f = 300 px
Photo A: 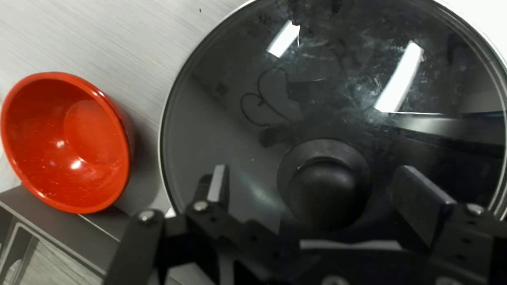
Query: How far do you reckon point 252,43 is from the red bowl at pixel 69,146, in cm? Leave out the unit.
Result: 31.6
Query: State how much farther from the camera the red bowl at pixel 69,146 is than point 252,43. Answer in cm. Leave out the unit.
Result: 19.8
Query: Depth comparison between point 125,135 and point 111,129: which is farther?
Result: point 111,129
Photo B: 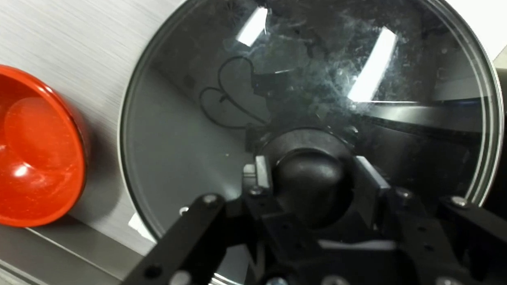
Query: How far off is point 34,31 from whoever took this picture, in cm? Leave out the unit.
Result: 31.2
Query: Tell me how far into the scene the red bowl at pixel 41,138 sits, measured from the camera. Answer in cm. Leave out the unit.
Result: 33.5
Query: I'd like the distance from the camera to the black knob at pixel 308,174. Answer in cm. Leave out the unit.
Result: 15.2
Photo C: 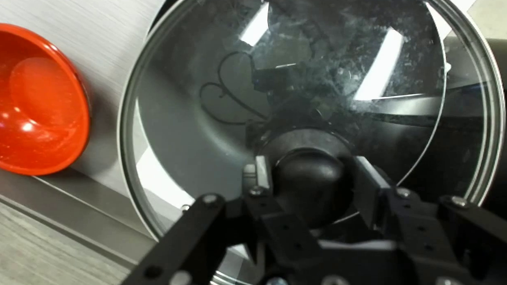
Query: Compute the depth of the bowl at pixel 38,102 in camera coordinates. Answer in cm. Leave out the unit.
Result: 36.4
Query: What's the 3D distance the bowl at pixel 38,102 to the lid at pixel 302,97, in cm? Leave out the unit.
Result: 34.7
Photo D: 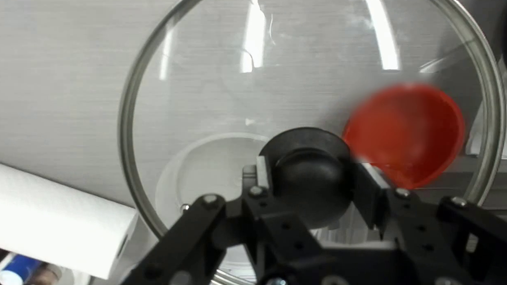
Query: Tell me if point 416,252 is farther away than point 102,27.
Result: no
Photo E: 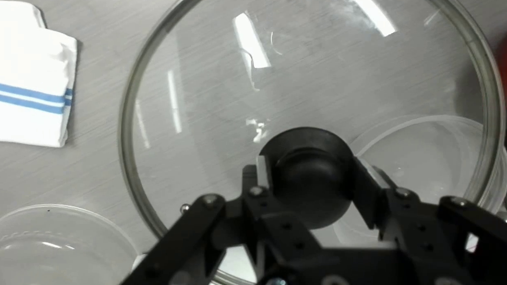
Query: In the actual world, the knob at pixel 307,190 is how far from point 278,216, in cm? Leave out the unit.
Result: 5.5
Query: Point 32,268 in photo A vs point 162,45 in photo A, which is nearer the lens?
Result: point 162,45 in photo A
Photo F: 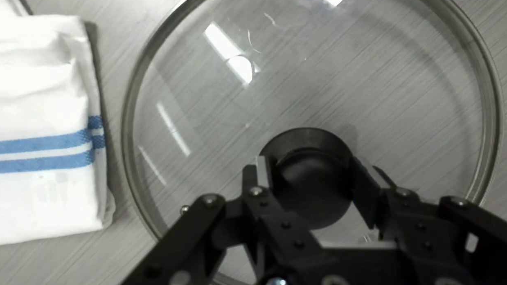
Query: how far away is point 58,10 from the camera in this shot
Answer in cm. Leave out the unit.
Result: 20.2
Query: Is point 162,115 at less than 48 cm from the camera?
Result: yes
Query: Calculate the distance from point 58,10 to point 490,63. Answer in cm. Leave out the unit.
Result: 27.8
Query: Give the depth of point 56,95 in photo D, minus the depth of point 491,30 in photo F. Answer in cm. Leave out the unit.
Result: 26.6
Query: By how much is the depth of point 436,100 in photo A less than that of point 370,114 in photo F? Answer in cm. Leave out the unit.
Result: 2.9
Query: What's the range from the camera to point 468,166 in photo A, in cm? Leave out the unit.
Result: 19.0
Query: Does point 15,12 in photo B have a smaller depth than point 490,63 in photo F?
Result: no
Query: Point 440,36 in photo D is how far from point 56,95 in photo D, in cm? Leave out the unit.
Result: 56.2
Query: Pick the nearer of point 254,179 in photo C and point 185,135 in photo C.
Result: point 254,179 in photo C
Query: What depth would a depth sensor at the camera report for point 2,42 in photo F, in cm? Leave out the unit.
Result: 19.4
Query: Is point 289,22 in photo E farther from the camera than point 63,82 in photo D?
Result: no
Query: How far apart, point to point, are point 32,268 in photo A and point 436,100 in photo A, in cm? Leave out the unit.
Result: 49.4
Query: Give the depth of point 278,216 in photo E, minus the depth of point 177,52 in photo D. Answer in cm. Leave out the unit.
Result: -32.7
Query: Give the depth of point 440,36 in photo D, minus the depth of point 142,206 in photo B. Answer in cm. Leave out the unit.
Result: 20.3
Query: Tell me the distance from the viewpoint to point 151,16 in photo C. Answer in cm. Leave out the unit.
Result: 33.2
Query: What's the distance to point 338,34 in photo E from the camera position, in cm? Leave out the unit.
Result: 39.5
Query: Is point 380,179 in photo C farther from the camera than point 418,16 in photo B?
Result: no
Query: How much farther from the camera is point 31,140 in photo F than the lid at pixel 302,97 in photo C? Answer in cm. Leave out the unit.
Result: 3.7
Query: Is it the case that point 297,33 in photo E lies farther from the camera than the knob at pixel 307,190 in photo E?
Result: yes
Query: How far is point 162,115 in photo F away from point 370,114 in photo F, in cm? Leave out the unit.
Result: 14.7
